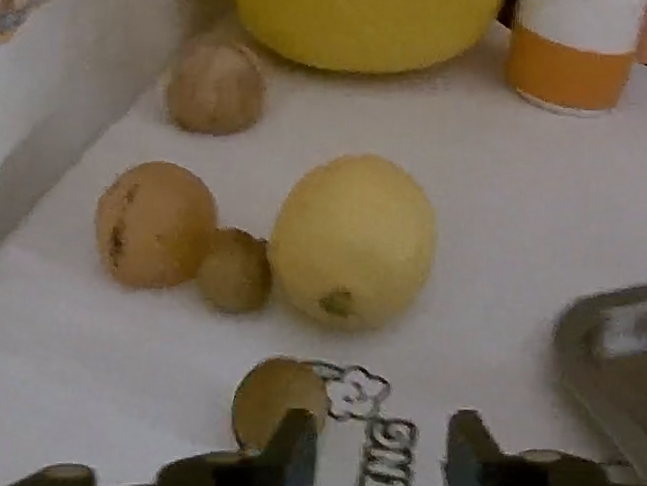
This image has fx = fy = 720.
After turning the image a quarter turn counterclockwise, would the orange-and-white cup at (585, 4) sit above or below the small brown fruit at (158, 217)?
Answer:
above
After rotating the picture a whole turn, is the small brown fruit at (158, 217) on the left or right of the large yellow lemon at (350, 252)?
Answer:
left
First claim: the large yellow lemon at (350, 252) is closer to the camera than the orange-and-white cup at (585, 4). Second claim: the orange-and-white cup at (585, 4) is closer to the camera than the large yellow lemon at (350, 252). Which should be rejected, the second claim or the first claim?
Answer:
the second claim
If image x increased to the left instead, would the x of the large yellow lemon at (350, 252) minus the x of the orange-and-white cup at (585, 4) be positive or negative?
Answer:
positive
